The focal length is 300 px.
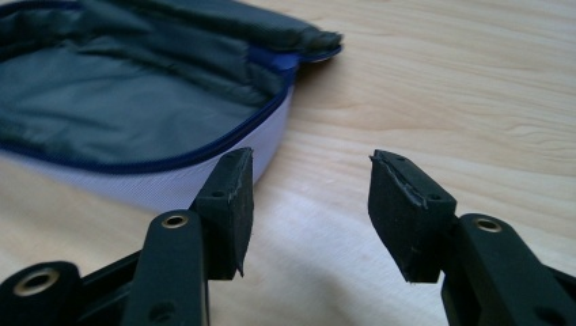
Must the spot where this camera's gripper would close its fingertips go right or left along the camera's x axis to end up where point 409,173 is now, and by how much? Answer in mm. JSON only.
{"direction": "right", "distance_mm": 25}

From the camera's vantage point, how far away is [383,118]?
19.1cm

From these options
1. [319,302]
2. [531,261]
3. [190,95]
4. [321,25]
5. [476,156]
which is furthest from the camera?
[321,25]

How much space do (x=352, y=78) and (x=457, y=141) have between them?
83 millimetres

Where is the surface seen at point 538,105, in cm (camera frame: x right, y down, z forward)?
(17.2, -3.9, 20.0)

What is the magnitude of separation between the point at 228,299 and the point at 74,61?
0.676 ft

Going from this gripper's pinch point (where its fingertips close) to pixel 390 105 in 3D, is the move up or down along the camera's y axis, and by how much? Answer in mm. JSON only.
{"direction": "up", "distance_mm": 45}

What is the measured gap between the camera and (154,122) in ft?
0.593

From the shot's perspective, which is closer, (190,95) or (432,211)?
(432,211)

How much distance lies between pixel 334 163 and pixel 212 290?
91 millimetres

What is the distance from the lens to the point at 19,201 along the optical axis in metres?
0.156

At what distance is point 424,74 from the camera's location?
0.724 feet

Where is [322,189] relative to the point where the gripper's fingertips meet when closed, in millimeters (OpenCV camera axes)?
(10, 8, 47)

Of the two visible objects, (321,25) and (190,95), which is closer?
(190,95)

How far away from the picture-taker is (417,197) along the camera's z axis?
7.2cm

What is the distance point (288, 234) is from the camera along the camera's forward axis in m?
0.144

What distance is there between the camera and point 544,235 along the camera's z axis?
0.470 ft

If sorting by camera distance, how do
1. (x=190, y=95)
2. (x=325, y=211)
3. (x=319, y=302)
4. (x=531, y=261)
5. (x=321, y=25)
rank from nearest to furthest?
(x=531, y=261), (x=319, y=302), (x=325, y=211), (x=190, y=95), (x=321, y=25)

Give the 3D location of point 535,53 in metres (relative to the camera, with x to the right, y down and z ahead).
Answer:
(0.201, -0.088, 0.238)

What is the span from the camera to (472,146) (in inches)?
7.00

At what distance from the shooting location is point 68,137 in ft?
0.538

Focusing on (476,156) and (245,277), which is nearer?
(245,277)

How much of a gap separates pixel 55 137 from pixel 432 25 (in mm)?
300

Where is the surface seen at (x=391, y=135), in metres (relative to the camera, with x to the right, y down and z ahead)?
(0.065, -0.017, 0.183)

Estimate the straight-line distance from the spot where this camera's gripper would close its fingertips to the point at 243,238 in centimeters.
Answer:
3.9

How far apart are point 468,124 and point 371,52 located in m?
0.094

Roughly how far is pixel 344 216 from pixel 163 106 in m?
0.132
